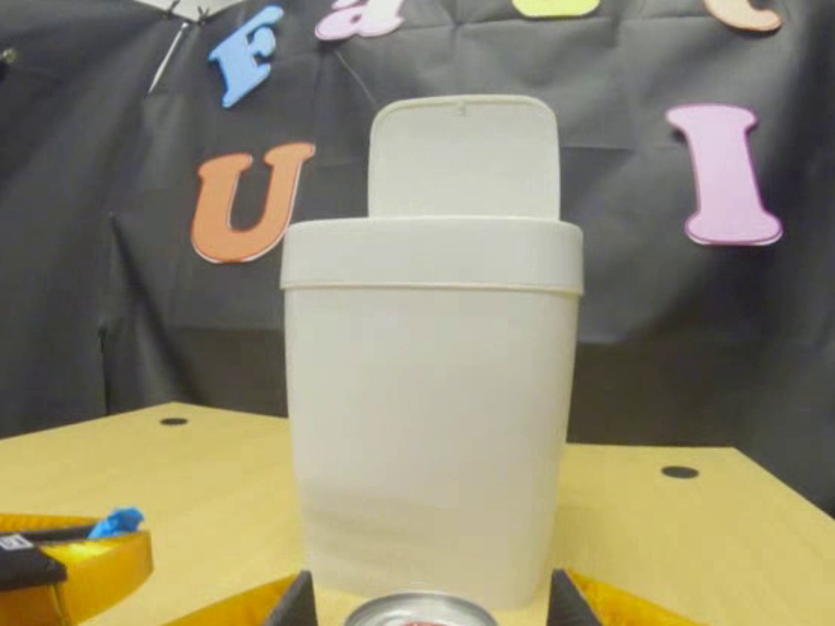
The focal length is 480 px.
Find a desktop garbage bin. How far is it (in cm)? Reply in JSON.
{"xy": [432, 414], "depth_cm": 28.8}
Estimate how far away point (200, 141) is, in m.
0.942
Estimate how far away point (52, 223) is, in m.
0.785
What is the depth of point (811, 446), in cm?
62.3
